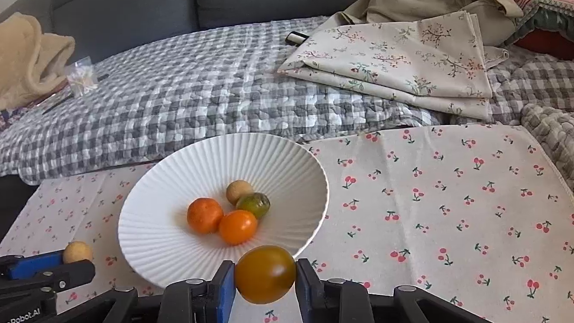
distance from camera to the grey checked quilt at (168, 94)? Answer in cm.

49.0 cm

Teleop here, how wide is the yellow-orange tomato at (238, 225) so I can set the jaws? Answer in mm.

38 mm

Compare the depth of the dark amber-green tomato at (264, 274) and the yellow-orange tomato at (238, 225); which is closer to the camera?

The dark amber-green tomato

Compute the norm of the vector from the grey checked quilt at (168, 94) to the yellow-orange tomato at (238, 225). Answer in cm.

29.6 cm

